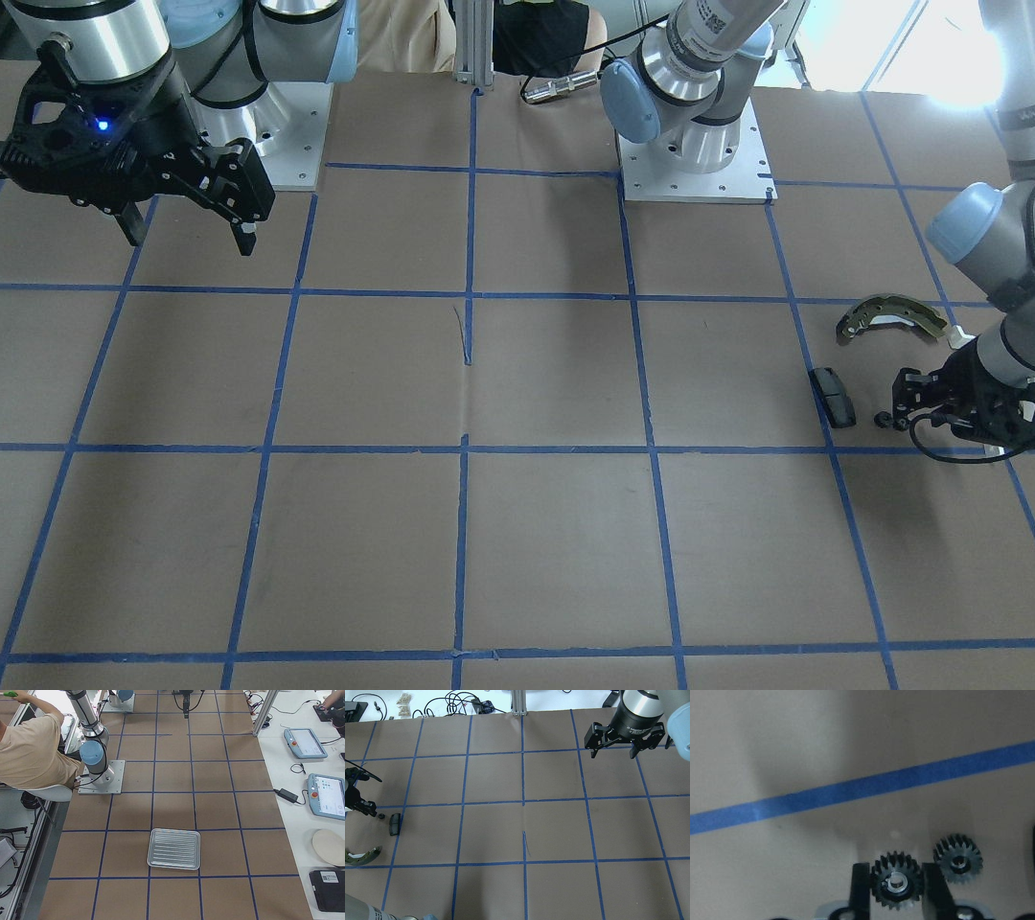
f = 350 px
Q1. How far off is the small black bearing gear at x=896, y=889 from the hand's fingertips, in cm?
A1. 1.5 cm

